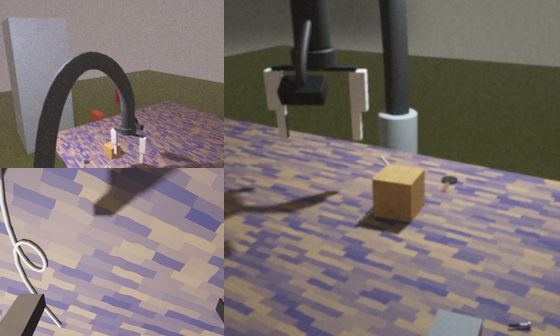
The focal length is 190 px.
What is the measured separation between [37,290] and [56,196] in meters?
0.11

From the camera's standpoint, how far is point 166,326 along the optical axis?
24.6 centimetres

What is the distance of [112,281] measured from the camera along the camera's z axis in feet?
0.70

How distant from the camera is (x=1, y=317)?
24.5cm

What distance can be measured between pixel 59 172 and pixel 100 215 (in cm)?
4.9

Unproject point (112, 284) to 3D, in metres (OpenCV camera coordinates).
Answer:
(0.001, 0.036, 0.214)

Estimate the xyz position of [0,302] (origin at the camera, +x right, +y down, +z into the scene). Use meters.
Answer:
(-0.132, 0.060, 0.233)

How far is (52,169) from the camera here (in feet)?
0.51

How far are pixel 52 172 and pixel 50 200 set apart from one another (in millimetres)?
23

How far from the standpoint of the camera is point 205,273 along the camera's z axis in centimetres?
20.4

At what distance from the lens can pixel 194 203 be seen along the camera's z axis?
167mm

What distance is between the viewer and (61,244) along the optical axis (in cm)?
19.1

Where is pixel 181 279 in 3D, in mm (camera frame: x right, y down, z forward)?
(76, 30, 208)

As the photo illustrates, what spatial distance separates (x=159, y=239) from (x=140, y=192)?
49mm

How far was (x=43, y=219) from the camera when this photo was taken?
0.585ft

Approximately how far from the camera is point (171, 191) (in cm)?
16.2
